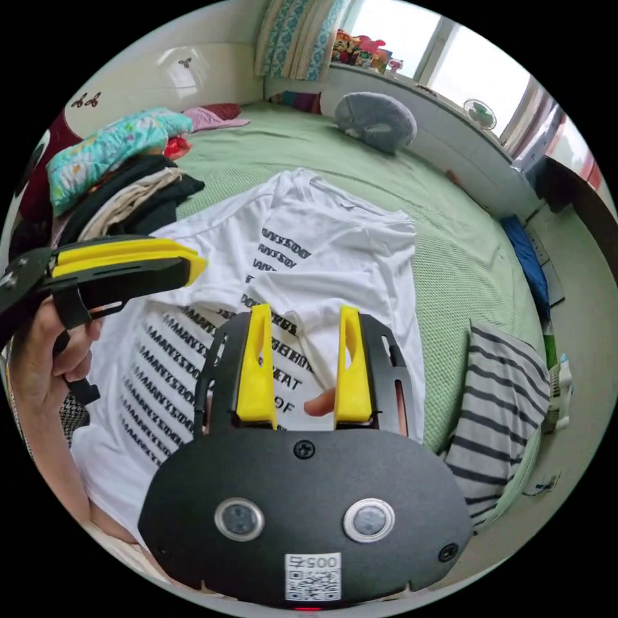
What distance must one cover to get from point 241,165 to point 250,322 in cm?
46.1

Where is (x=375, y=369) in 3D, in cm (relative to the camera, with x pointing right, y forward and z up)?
(2.9, 7.5, -2.6)

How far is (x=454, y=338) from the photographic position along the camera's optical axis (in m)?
0.244

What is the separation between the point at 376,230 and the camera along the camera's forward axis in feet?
1.014

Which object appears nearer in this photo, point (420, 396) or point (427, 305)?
point (420, 396)

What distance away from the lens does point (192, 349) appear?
0.608ft

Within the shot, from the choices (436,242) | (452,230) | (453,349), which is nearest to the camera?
(453,349)

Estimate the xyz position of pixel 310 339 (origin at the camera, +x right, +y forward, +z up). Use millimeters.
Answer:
(0, 214, -32)

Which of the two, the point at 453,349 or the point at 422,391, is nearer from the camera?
the point at 422,391

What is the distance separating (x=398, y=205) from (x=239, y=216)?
38.4cm

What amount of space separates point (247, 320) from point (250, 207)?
255 mm

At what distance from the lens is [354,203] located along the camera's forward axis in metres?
0.335

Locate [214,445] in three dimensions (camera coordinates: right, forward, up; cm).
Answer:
(-3.1, 4.3, -4.2)

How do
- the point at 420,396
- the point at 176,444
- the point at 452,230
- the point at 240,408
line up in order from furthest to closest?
1. the point at 452,230
2. the point at 420,396
3. the point at 176,444
4. the point at 240,408

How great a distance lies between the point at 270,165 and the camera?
0.352 meters

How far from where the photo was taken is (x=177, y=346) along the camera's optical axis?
0.600ft

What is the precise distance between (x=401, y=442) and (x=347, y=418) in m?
0.022

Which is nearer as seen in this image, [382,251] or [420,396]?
[420,396]

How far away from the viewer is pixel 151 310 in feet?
0.609

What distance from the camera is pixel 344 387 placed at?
69mm

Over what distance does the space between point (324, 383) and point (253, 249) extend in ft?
0.681

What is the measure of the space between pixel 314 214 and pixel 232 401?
1.037 ft

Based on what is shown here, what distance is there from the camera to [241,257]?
23.7 cm
